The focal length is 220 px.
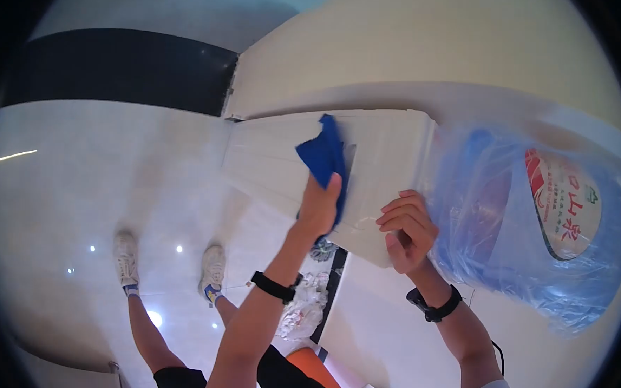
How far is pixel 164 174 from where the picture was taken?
71.4 cm

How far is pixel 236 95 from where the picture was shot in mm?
716

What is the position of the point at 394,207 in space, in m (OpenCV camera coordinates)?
(0.112, 0.017, 0.273)

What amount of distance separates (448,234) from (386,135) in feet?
0.585

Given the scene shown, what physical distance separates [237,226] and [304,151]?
669mm

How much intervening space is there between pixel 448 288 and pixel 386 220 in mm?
172

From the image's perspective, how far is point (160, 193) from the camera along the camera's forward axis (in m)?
0.726

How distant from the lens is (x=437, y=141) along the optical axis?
27.3cm

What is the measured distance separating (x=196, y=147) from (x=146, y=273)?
64.5 cm

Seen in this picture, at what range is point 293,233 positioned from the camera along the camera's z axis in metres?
0.351

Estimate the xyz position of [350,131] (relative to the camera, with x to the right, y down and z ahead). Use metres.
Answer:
(0.070, -0.109, 0.361)

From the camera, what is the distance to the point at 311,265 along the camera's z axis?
131.4 cm

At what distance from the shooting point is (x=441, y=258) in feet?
0.837

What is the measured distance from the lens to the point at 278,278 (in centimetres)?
31.6

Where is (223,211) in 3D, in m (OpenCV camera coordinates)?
(-0.370, 0.074, 0.866)

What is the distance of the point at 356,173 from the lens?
34.5 centimetres

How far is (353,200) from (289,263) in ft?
0.469
